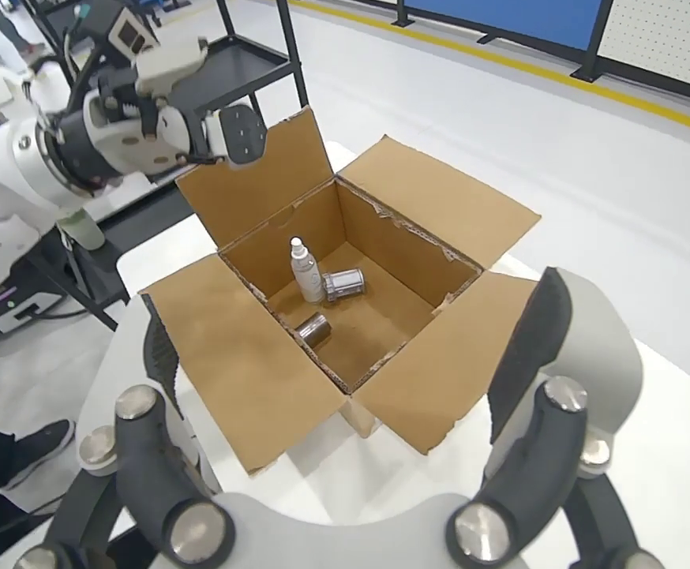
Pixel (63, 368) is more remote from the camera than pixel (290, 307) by sixty centimetres.
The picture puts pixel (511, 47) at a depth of two hundred thirty-five centimetres.
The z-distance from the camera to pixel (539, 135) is one hundred seventy-eight centimetres.
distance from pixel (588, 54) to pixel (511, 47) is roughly fifty-six centimetres
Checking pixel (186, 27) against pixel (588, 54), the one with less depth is pixel (588, 54).
